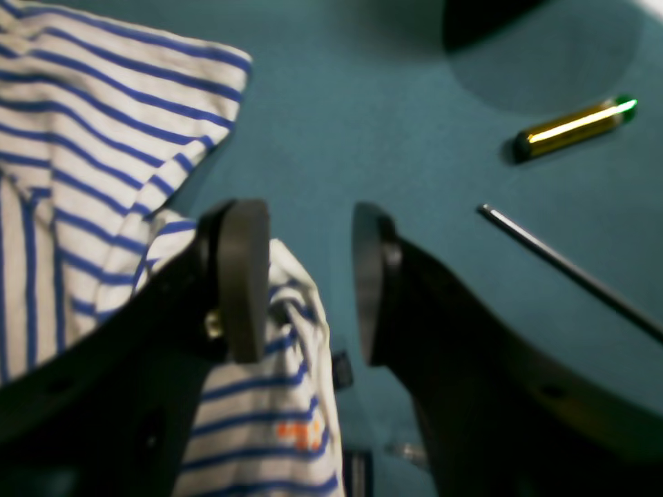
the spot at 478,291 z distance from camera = 20 centimetres
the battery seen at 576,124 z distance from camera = 19 centimetres
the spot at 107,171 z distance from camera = 21 centimetres
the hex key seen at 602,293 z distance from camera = 20 centimetres
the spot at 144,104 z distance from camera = 21 centimetres
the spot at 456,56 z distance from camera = 21 centimetres
